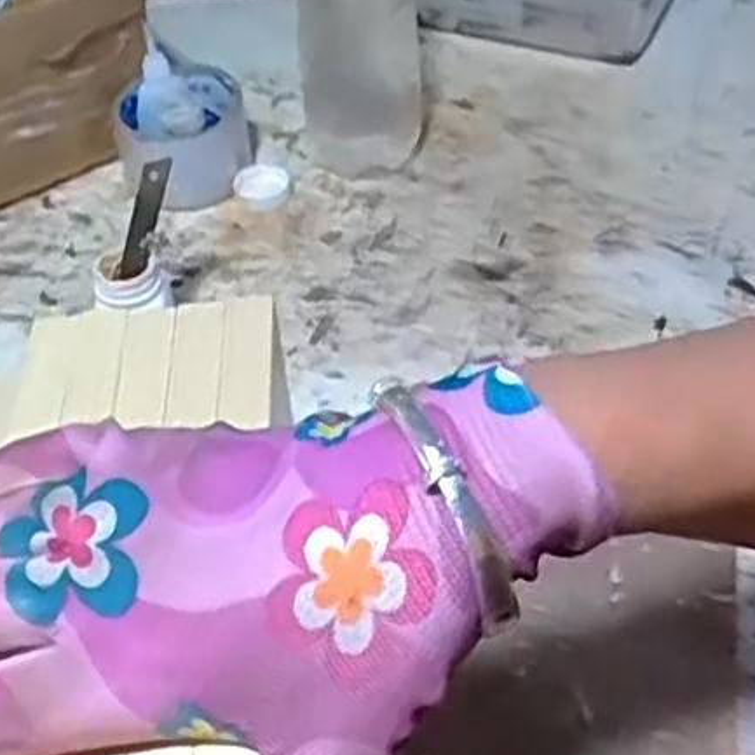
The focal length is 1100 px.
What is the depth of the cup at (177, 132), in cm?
72.6
